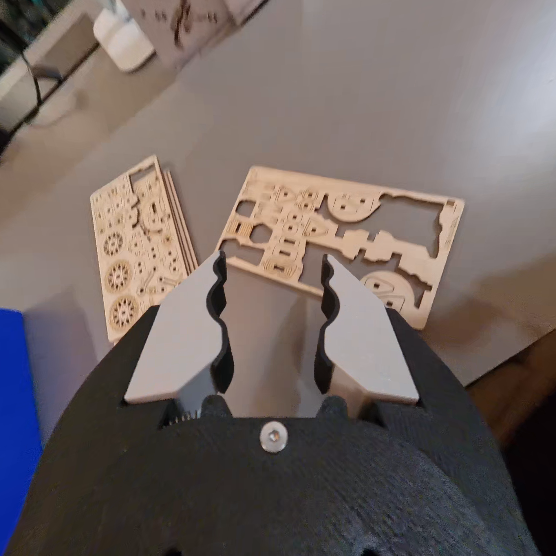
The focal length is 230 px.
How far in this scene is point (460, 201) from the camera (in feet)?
0.507

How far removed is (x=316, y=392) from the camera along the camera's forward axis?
0.516 ft

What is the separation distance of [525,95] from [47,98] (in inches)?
22.62

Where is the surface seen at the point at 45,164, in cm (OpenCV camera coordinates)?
(-31.6, -15.5, 31.7)

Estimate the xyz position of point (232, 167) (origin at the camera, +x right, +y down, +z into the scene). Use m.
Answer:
(-0.042, -0.104, 0.220)

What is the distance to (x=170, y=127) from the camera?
0.847 feet

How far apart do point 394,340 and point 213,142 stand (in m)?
0.245

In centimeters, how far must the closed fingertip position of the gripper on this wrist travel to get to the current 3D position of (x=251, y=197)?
8.0

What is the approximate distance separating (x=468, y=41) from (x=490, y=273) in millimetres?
181

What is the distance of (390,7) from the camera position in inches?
8.08

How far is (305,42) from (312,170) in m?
0.143

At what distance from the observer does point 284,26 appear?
0.784ft

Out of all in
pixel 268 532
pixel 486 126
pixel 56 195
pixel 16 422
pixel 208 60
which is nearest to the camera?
pixel 268 532

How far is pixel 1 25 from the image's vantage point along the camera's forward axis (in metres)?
1.171

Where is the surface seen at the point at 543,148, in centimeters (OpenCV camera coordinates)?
(16.9, -8.2, 14.8)

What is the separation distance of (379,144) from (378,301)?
5.81 inches

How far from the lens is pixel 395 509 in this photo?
4.1 centimetres

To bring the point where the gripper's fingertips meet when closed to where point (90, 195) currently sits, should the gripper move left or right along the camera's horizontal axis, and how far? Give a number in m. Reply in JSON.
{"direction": "left", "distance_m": 0.220}

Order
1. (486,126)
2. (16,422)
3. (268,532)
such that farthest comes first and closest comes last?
1. (16,422)
2. (486,126)
3. (268,532)

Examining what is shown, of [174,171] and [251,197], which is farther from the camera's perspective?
[174,171]

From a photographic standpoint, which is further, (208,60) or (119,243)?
(208,60)

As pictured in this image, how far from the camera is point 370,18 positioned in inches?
8.23

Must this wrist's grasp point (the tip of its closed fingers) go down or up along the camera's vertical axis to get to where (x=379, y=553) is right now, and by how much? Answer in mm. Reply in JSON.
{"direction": "down", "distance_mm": 58}

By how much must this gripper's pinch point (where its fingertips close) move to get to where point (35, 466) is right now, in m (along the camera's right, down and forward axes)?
(-0.211, 0.179, 0.050)

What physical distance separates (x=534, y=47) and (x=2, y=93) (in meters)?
0.716

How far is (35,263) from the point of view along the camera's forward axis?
276mm

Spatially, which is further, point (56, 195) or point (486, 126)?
point (56, 195)
